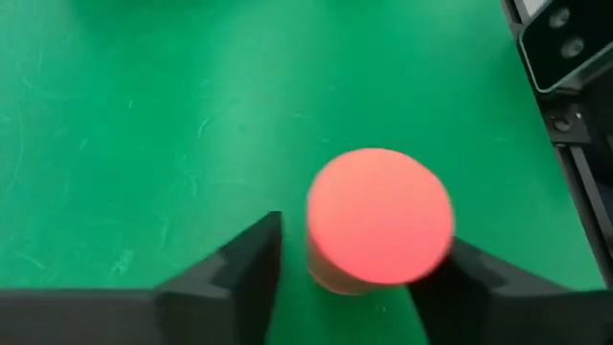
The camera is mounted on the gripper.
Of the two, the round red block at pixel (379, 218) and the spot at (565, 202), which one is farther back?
the spot at (565, 202)
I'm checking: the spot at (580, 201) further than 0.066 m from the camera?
yes
